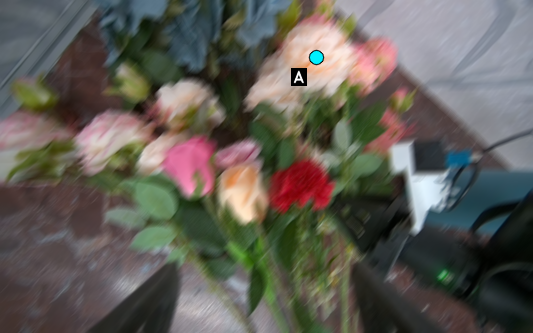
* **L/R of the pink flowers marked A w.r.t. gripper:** Right.
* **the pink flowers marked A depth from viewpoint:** 16.9 centimeters.
